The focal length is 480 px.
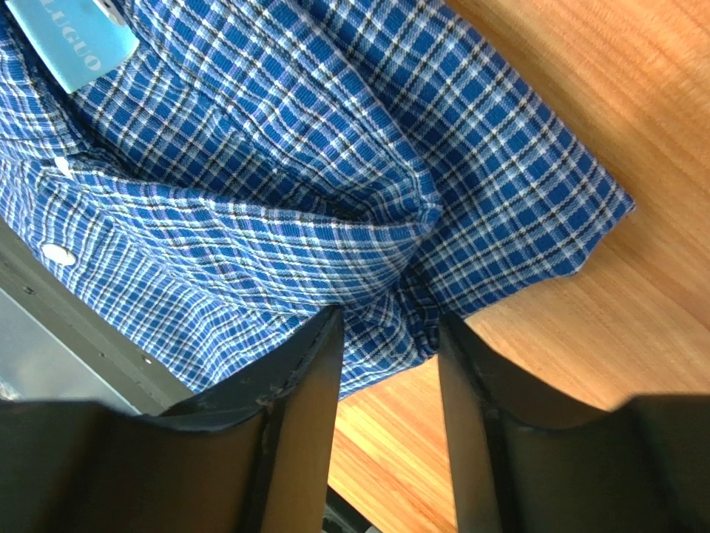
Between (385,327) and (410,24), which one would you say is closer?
(410,24)

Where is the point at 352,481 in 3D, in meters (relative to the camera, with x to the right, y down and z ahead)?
(-0.001, 0.129, 0.286)

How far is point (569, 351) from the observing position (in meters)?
0.146

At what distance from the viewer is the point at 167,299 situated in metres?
0.220

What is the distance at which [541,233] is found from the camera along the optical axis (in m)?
0.110

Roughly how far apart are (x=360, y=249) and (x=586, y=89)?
0.208 feet

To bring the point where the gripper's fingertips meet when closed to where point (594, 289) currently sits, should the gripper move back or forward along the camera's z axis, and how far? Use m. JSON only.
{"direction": "back", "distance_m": 0.020}

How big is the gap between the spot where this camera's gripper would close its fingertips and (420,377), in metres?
0.057

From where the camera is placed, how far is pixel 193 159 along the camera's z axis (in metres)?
0.144

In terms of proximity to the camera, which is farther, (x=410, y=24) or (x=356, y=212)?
(x=356, y=212)

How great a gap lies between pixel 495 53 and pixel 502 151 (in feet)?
0.069

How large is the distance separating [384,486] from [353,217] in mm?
195

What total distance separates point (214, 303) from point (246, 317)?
0.070ft

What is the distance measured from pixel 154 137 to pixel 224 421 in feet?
0.354

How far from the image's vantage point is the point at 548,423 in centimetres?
6.3

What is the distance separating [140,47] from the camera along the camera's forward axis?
13.1 centimetres

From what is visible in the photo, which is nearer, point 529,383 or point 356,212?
point 529,383

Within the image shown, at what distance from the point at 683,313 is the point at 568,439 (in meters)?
0.101

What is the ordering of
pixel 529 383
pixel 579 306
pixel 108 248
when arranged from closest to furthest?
pixel 529 383
pixel 579 306
pixel 108 248

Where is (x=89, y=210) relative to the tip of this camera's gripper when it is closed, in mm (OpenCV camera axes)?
(-112, -38, 41)

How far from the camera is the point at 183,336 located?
0.232 meters

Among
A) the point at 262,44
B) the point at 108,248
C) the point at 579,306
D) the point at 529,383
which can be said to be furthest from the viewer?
the point at 108,248

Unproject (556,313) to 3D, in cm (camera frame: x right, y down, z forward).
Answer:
(6.2, 1.4, 14.1)

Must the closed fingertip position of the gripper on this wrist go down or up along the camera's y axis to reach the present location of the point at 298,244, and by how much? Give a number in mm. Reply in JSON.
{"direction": "up", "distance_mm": 22}

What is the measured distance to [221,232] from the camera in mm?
135

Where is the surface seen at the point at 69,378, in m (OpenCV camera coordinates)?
(-0.281, 0.111, 0.490)

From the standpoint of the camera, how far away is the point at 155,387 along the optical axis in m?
0.372
